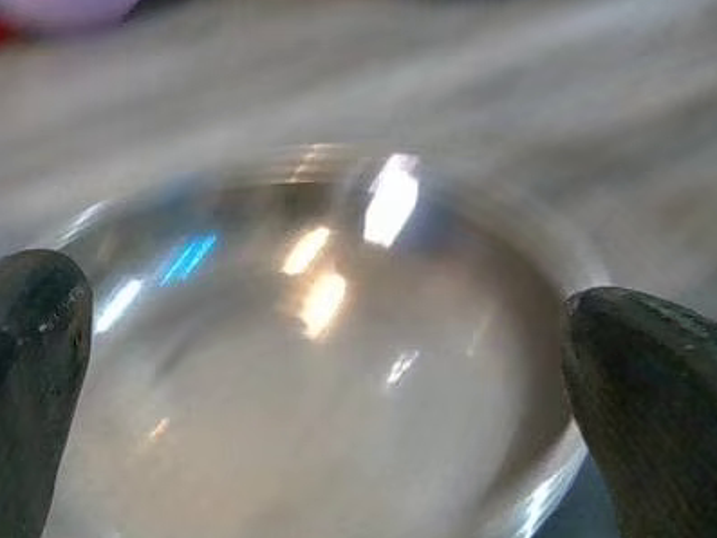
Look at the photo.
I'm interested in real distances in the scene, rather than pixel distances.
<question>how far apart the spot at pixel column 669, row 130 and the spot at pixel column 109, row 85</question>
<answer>Roughly 293 mm.</answer>
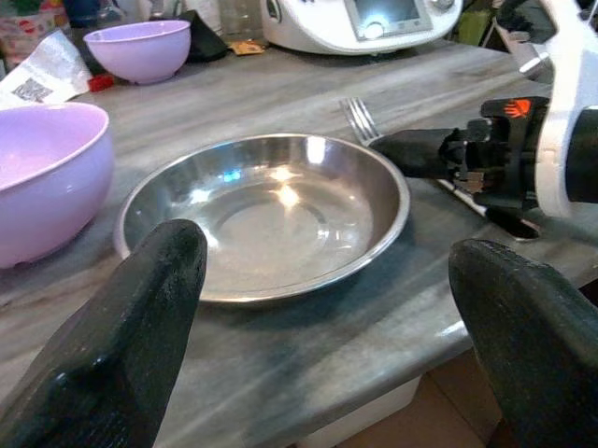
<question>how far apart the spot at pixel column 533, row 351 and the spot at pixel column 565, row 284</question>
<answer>Roughly 14 mm.</answer>
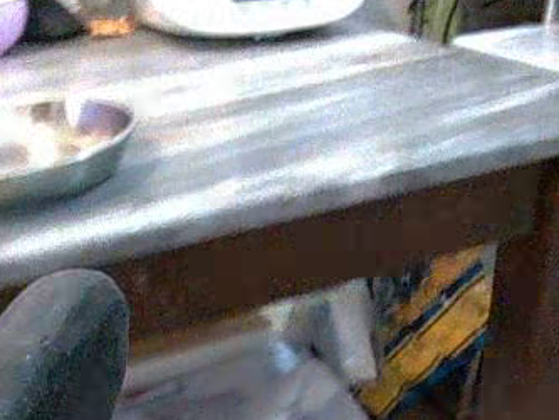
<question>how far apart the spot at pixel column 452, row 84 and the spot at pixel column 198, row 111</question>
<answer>Roughly 218 mm.</answer>
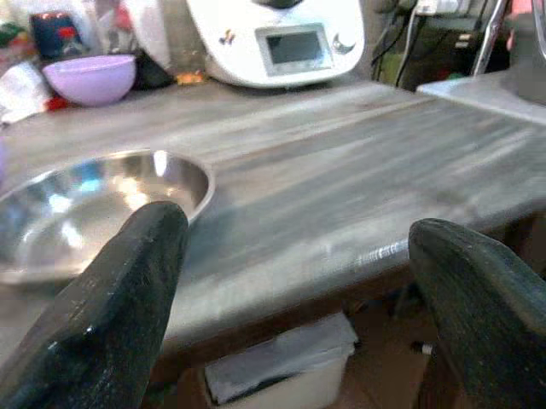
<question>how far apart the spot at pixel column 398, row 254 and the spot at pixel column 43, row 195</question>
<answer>Roughly 269 mm.</answer>
